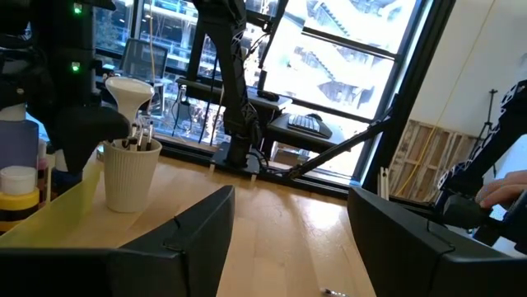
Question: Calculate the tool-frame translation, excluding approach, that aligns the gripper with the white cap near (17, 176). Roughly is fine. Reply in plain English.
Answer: Move the gripper 26cm left and 6cm down.

